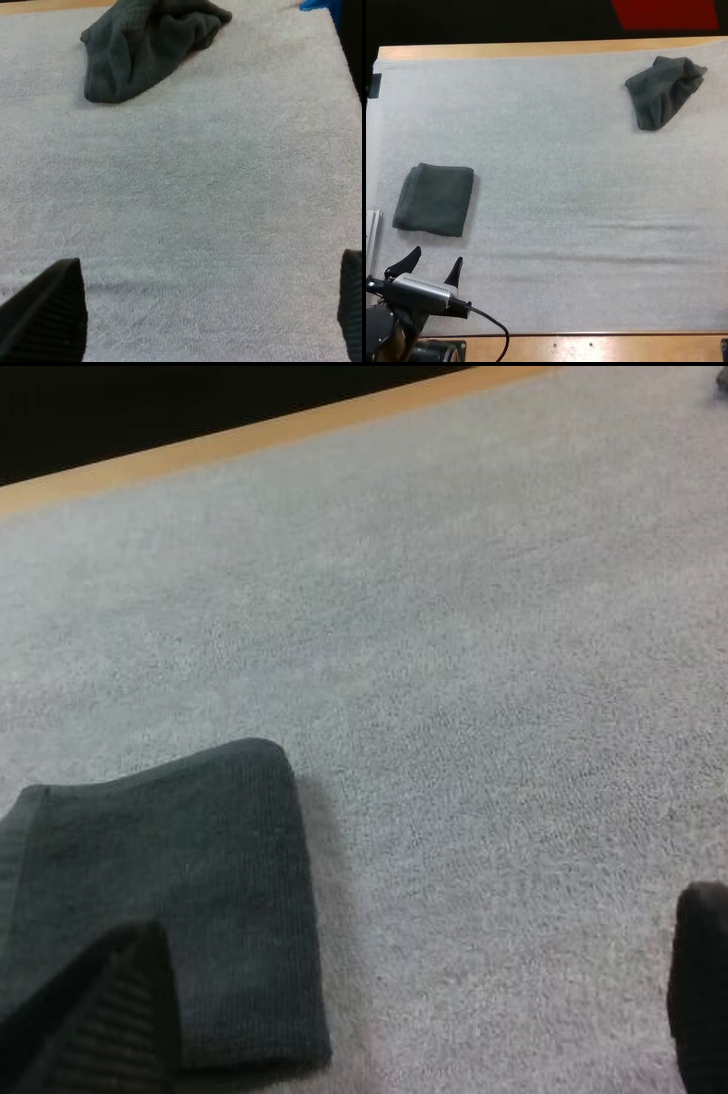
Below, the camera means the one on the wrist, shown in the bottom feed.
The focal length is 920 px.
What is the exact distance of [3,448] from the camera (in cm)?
68.5

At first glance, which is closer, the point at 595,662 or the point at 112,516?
the point at 595,662

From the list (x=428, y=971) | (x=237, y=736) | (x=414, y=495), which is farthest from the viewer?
(x=414, y=495)

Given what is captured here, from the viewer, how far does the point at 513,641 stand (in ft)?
1.501

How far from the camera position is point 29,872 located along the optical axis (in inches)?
14.12

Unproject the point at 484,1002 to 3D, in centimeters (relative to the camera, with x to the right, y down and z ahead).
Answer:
(4.3, 9.6, 32.6)

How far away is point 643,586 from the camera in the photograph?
0.475 m

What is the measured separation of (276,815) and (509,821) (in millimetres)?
97

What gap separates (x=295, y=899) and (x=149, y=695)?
0.559ft

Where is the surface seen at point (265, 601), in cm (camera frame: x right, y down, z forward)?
(-5.3, -7.0, 50.4)

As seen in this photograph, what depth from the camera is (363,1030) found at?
0.324 m

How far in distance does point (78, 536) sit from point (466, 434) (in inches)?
9.90

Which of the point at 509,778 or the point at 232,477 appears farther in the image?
the point at 232,477

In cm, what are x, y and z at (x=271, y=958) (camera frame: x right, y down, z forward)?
(-3.2, 8.0, 32.1)

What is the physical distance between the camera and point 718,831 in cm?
36.5

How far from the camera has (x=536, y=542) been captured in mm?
511

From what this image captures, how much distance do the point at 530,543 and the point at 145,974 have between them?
449mm

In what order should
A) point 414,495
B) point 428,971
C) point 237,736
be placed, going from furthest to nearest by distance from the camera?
point 414,495 → point 237,736 → point 428,971

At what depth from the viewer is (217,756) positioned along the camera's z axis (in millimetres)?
385

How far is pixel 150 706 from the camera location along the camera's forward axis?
1.497ft

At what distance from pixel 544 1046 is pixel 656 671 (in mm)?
194

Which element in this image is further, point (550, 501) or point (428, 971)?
point (550, 501)

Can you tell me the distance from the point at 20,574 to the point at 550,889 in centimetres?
36.8
